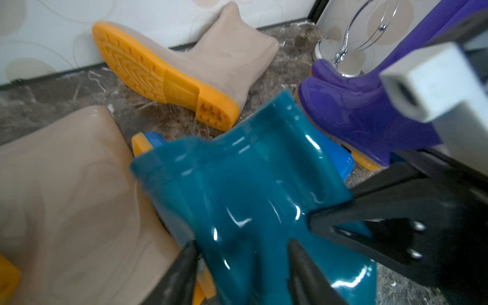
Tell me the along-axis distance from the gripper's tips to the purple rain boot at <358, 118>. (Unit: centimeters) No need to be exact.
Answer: 24
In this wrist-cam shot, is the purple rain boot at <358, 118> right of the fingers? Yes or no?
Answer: Yes
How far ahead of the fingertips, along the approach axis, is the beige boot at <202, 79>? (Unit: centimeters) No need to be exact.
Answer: 22
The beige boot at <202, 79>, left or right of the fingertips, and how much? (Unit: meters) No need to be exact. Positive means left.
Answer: +0.06
